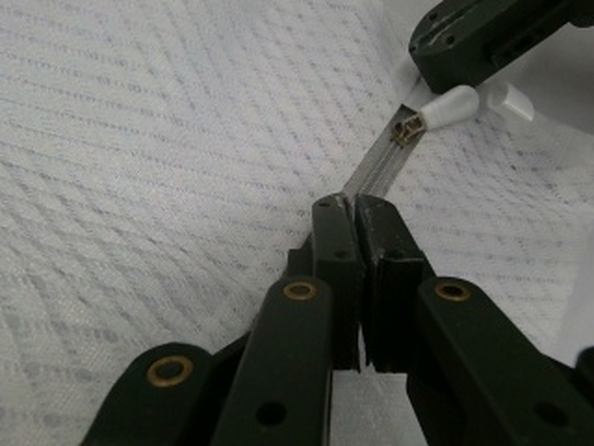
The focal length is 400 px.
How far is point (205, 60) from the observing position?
0.384 ft

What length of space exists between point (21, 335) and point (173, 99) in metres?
0.066

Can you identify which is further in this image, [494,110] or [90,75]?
[494,110]

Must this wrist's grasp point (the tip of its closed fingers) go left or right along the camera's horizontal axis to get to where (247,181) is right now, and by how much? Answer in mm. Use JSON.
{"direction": "left", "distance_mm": 27}

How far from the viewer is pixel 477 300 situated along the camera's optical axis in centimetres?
6.5

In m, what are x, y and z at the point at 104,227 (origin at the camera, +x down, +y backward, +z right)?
(0.001, -0.094, -0.044)

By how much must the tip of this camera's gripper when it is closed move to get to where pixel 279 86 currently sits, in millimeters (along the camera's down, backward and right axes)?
(-49, -10, -19)

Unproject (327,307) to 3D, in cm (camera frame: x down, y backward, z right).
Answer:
(1.3, -6.4, 0.5)

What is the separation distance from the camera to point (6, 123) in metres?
0.094

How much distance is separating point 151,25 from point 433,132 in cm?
9.4

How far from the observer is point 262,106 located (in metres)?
0.120

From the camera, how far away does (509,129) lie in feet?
0.478

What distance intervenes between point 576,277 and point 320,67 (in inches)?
4.48

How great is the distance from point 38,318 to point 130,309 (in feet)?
0.058

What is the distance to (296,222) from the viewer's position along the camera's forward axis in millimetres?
110

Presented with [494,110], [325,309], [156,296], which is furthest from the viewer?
[494,110]

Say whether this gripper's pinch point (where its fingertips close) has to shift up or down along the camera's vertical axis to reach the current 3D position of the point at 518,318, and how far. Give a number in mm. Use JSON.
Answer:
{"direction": "down", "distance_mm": 21}

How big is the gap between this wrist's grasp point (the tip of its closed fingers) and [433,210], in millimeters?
32

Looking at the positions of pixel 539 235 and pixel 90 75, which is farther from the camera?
pixel 539 235

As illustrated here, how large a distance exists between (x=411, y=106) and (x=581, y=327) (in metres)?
0.097

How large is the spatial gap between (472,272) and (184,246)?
0.080 m

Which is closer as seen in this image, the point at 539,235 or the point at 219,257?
the point at 219,257

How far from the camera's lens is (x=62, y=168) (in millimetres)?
95

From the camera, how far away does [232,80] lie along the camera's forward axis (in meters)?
0.119

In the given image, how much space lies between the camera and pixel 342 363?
75mm

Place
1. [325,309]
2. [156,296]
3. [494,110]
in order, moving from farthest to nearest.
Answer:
1. [494,110]
2. [156,296]
3. [325,309]

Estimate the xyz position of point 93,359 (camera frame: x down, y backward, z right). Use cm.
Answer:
(2.9, -8.5, -4.2)
